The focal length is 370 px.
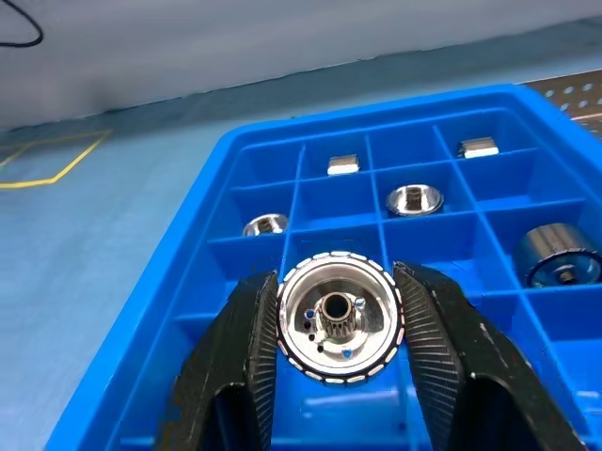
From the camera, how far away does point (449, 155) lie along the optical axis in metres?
0.255

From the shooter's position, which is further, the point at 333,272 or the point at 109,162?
the point at 109,162

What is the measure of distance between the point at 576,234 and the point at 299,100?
0.422m

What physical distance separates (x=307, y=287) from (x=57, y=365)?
0.690 ft

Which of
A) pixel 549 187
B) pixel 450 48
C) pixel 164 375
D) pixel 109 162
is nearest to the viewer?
pixel 164 375

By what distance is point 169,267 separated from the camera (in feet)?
0.605

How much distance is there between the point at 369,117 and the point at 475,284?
15.8 cm

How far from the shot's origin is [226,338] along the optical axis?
0.073m

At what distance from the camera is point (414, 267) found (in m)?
0.103

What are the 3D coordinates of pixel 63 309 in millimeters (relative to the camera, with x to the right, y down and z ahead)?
(-176, 61, 273)

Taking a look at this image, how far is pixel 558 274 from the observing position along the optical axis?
17.4 cm

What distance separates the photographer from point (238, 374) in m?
0.064

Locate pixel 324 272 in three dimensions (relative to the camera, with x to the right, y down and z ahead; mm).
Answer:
(7, 13, 109)

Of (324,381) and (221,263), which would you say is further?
(221,263)

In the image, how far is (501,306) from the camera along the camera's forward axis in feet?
0.520

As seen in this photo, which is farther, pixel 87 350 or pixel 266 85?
pixel 266 85

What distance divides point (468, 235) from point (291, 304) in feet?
0.464

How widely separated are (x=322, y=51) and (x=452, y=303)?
62.8cm

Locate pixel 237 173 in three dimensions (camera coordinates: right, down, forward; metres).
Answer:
(-0.049, -0.042, 0.289)

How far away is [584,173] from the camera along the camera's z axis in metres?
0.191

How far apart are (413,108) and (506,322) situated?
0.188 metres

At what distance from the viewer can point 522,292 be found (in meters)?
0.154

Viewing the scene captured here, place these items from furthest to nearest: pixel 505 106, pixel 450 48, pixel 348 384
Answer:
1. pixel 450 48
2. pixel 505 106
3. pixel 348 384
